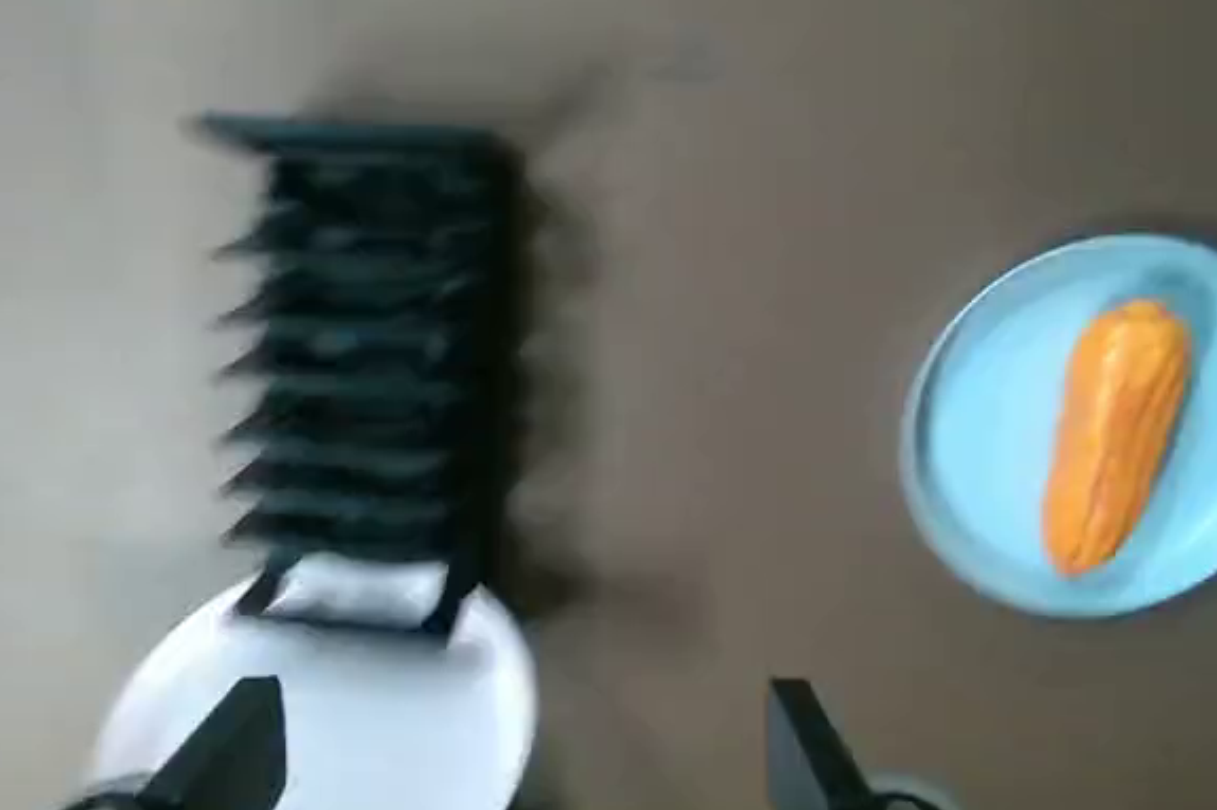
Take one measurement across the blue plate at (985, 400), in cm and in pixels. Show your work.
True span ≈ 18.7 cm
Opposite edges: (1075, 244), (1075, 616)
Span in the image = 616 − 244 = 372 px
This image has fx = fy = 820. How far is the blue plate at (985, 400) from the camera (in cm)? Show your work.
Distance = focal length × true span / span in the image = 820 × 18.7 / 372 = 41.2 cm
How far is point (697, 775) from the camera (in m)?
0.46
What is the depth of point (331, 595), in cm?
40.2
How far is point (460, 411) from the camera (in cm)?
38.3
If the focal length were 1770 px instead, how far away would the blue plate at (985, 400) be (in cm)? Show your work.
Distance = focal length × true span / span in the image = 1770 × 18.7 / 372 = 89.0 cm
